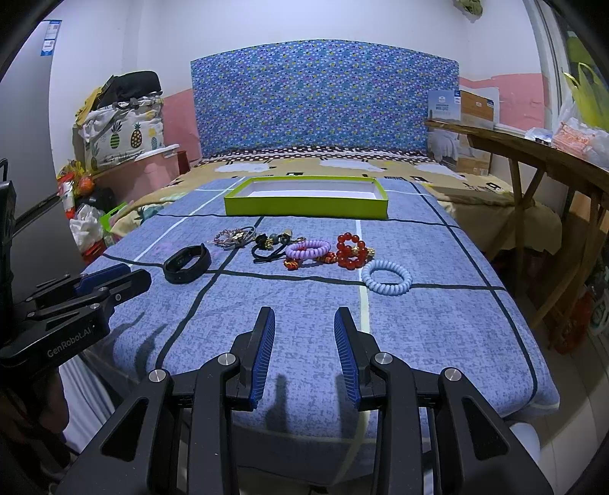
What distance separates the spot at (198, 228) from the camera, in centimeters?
35.8 cm
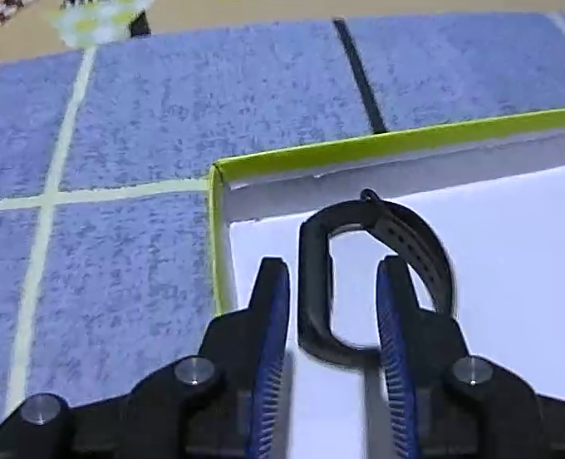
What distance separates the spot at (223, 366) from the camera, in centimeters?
8.8 cm
